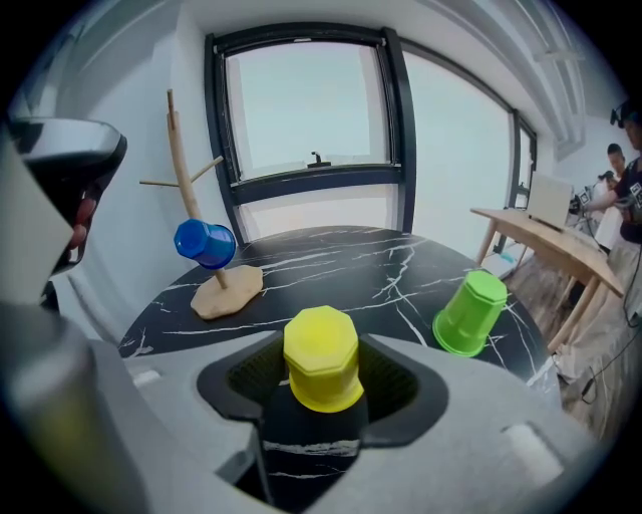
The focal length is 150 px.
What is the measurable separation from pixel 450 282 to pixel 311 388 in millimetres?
272

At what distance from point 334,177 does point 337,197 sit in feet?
0.382

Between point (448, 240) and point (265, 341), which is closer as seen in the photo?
point (265, 341)

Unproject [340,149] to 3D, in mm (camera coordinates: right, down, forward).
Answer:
(96, -560, 683)

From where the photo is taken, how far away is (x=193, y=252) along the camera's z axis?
146mm

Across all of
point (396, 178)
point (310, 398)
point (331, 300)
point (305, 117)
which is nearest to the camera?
point (310, 398)

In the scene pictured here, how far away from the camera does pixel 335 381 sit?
77mm

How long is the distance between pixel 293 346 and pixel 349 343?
3.5 centimetres

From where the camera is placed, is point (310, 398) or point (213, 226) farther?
point (213, 226)

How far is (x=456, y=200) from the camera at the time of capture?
88.3 cm

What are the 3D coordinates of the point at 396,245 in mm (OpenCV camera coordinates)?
(188, -30, 358)

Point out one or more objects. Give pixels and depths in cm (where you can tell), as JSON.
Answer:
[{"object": "yellow cup", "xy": [321, 358], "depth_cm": 7.9}, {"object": "large window", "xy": [306, 110]}]

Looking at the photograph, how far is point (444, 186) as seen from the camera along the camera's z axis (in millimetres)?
818

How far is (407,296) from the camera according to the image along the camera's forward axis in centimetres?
21.1

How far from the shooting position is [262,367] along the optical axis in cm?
6.5

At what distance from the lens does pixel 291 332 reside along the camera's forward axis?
95 millimetres

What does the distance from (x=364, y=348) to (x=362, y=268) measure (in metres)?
0.222

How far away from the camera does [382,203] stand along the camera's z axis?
2.702 ft
